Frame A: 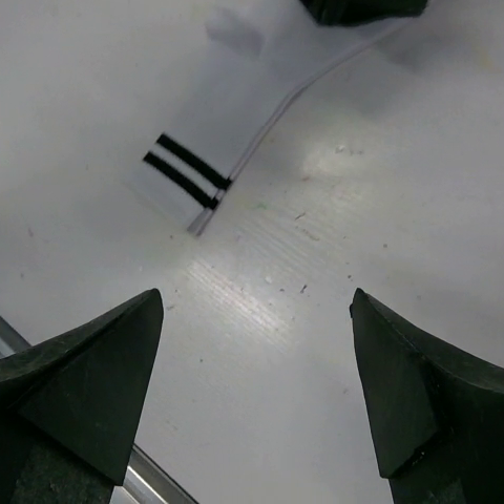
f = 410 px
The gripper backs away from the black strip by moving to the right.
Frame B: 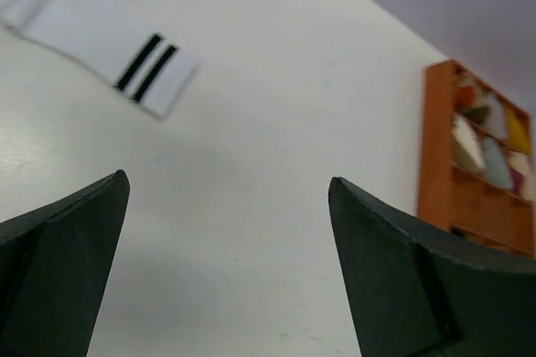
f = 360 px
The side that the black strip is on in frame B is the left.
